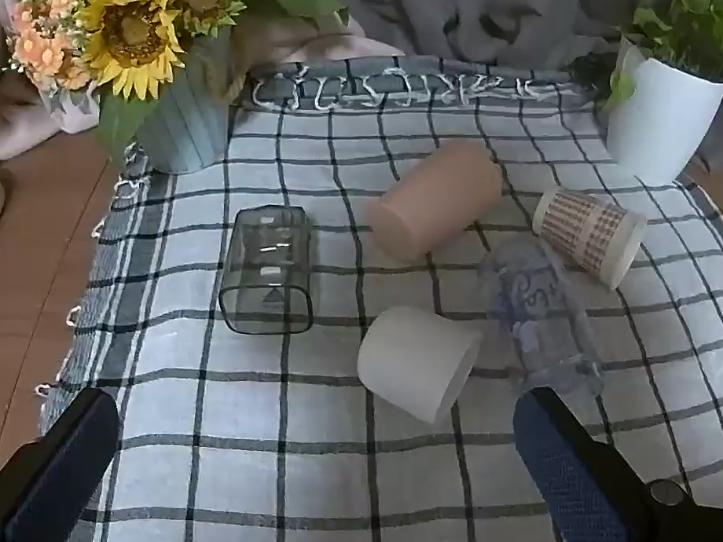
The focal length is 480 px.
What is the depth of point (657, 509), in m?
0.06
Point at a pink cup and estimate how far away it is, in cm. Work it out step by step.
Position in the image: (436, 209)
Opposite edges: (411, 169), (460, 231)
Size in pixels = sqrt((460 - 411)^2 + (231 - 169)^2) = 79 px
Actual size ≈ 6.9 cm
Distance = focal length * actual size / size in pixels = 480 * 6.9 / 79 = 41.9 cm
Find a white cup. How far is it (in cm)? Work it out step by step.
Position in the image: (420, 362)
Opposite edges: (394, 406), (435, 314)
Size in pixels = sqrt((435 - 394)^2 + (406 - 314)^2) = 101 px
Actual size ≈ 6.4 cm
Distance = focal length * actual size / size in pixels = 480 * 6.4 / 101 = 30.4 cm
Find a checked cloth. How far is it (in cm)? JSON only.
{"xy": [291, 476], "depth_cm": 29.5}
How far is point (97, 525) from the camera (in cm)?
26.8
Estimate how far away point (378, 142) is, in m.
0.54
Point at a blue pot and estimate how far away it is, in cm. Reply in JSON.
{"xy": [188, 122], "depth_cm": 47.4}
